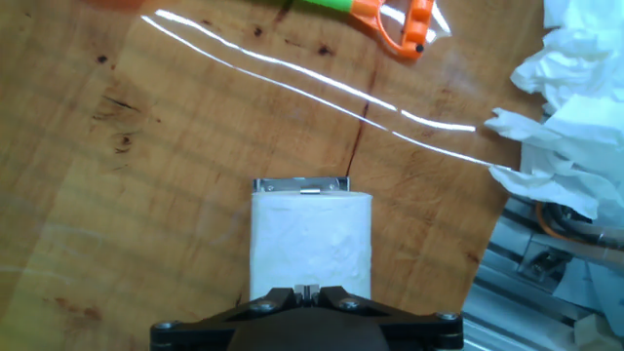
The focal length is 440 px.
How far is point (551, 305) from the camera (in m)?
0.48
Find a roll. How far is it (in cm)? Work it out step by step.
Location: (310, 228)
Opposite edges: (251, 245), (370, 245)
Size in the image = 370 - 251 = 119 px
Actual size ≈ 10.1 cm
Distance = focal length × actual size / size in the image = 440 × 10.1 / 119 = 37.3 cm
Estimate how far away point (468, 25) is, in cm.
48.1
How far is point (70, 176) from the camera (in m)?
0.46
